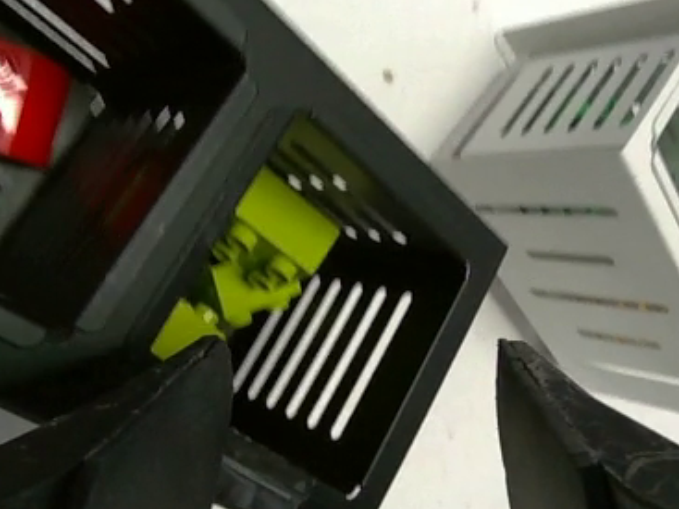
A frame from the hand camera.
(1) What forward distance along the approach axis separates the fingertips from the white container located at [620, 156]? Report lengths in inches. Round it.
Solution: 5 in more.
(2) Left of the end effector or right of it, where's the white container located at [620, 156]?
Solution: Right.
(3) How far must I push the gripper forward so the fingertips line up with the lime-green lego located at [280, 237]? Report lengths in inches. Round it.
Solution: The lime-green lego located at [280, 237]: 3 in.
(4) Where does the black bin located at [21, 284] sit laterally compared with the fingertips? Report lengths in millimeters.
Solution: It comes to 92 mm left.
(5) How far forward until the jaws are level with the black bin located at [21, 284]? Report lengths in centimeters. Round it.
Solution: 4 cm from the fingertips.
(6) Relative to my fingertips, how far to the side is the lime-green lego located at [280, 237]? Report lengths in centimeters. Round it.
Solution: 3 cm left, roughly.
